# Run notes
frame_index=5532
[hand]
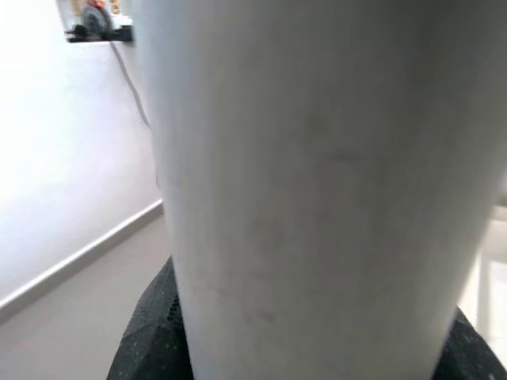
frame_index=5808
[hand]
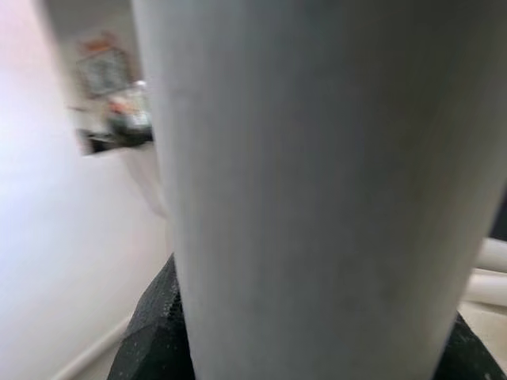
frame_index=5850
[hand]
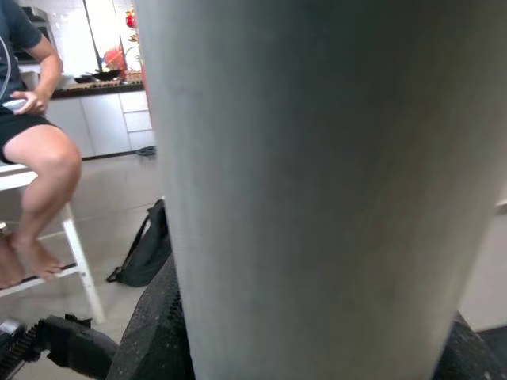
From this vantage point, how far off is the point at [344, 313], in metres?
0.064
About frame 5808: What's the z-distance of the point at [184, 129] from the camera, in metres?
0.068
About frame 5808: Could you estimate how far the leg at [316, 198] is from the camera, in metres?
0.065
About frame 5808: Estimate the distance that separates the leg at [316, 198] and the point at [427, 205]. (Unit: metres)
0.021
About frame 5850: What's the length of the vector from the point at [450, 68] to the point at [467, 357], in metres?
0.059
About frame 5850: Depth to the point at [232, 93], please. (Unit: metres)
0.055
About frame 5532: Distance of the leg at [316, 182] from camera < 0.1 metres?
Yes
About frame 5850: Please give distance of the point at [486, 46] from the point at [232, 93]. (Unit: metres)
0.039
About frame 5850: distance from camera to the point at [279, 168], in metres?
0.057
